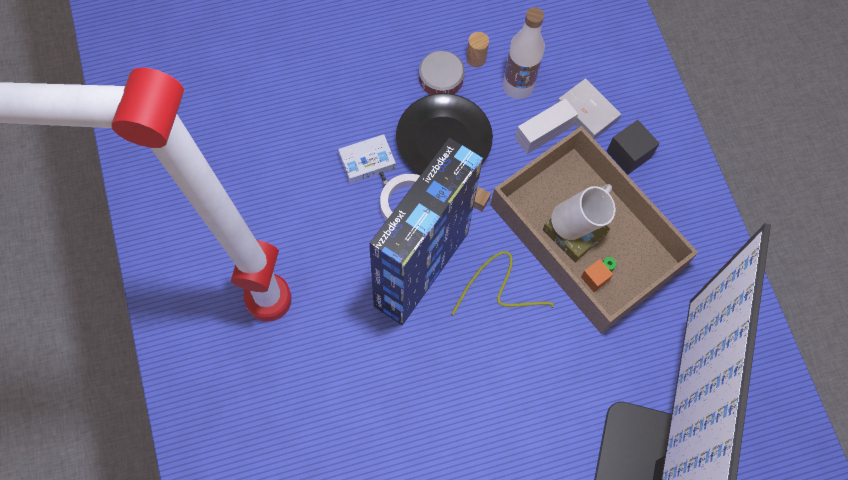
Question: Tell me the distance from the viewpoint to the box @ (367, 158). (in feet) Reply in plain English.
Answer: 6 ft from the camera.

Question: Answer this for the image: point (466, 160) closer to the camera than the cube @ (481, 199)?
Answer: yep

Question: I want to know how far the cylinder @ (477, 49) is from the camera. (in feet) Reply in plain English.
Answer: Depth: 6 ft.

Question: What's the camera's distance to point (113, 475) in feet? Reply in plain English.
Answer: That's 7 ft.

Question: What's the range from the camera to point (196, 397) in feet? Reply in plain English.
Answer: 5 ft from the camera.

